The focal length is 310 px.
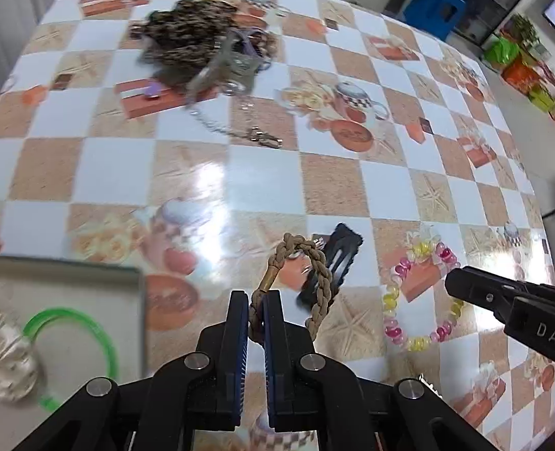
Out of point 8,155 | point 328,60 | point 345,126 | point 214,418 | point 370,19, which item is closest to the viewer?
point 214,418

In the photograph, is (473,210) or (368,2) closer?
(473,210)

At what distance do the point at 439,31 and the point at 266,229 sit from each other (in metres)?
2.112

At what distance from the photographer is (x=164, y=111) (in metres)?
0.269

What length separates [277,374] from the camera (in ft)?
0.239

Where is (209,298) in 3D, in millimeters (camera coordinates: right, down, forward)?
(-50, 54, 225)

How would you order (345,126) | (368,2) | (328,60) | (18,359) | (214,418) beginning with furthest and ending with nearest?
(368,2), (328,60), (345,126), (18,359), (214,418)

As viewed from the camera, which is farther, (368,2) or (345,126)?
(368,2)

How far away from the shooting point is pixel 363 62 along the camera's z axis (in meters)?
0.388

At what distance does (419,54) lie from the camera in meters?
0.452

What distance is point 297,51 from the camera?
0.354 m

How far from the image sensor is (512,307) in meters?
0.116

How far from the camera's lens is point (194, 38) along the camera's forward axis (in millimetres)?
266

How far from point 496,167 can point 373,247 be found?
1.009ft

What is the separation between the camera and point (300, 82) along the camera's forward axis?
33.3cm

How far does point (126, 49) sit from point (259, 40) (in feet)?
0.503

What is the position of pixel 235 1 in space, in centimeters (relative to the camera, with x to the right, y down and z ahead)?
(-5.4, -31.6, 36.2)

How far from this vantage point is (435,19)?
1491mm

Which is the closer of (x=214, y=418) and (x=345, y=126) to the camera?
(x=214, y=418)

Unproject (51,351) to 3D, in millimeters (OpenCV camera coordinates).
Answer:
(-159, 92, 169)

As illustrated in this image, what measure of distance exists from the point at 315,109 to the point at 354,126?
0.155ft

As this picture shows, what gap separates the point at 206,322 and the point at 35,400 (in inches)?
5.89

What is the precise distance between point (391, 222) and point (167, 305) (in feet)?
0.718
